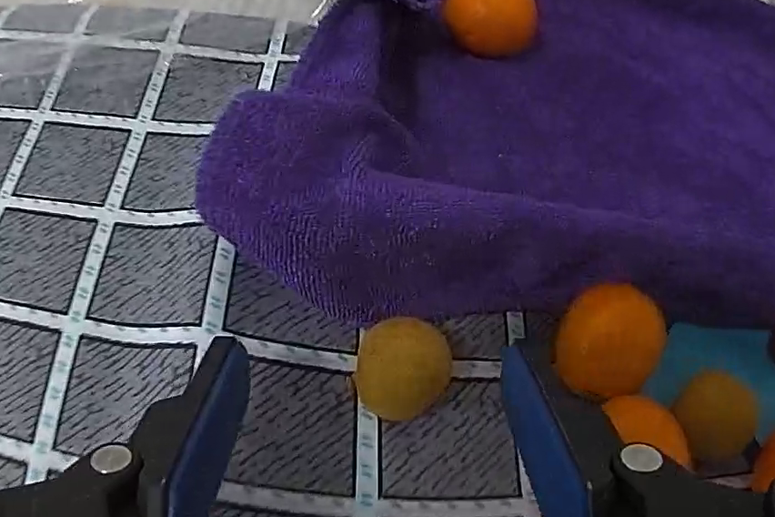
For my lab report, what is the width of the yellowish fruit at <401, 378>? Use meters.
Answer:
0.023
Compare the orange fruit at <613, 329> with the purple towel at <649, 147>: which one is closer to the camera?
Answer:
orange fruit
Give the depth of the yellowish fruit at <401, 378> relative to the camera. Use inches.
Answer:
5.0
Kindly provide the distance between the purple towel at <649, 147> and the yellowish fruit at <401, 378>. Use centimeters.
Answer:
14.9
